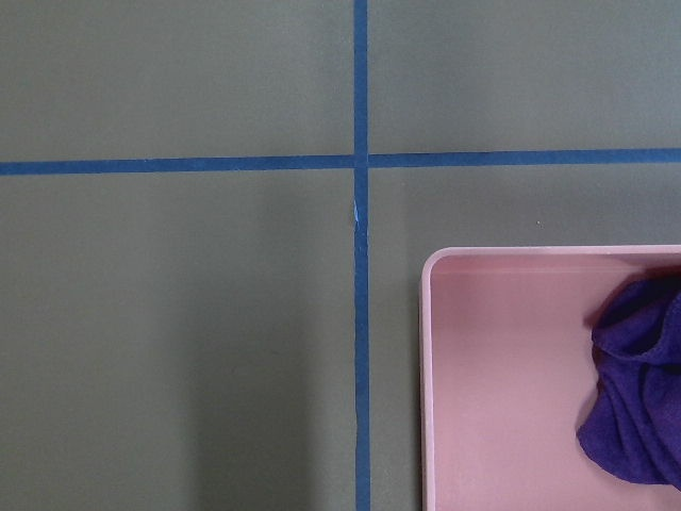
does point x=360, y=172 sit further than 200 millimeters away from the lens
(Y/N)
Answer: Y.
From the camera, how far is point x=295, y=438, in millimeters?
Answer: Around 354 millimeters.
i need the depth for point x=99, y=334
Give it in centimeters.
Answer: Around 36.5 centimeters.
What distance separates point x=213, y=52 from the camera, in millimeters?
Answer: Around 373 millimeters.
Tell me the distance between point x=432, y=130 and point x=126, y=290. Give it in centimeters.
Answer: Around 25.6 centimeters.
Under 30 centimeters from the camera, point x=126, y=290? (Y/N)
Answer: N.
